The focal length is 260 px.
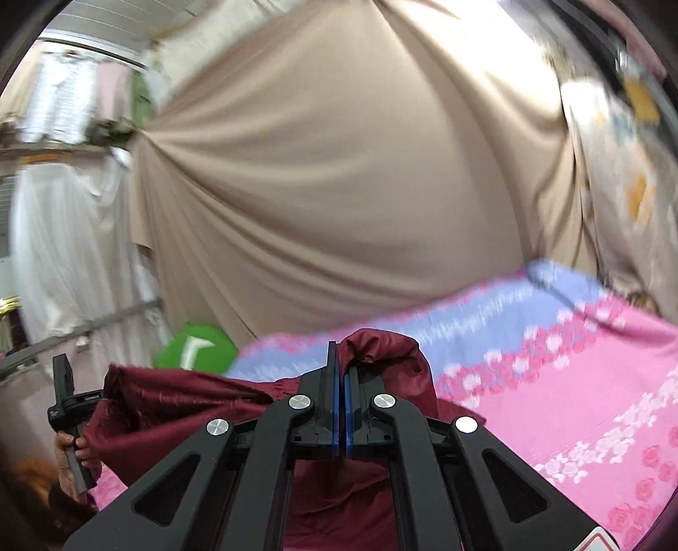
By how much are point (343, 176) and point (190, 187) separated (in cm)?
56.5

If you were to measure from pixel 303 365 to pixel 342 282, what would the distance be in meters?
0.293

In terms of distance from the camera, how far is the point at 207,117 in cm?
68.1

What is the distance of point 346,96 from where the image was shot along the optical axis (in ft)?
1.877

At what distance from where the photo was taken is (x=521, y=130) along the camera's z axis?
0.475 m

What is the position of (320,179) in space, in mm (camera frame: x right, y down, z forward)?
(-53, -285, 663)

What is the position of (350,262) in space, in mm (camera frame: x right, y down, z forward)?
(30, -64, 748)

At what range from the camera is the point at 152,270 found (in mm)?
940

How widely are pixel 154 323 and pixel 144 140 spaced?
817mm

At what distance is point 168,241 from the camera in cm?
90.0

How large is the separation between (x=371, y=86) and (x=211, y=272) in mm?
820

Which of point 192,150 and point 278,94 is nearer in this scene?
point 278,94

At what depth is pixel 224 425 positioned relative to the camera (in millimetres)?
65

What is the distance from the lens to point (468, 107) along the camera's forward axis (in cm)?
52.2

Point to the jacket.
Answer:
[178,407]

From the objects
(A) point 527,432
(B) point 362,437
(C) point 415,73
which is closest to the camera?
(B) point 362,437

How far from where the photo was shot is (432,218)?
652 millimetres
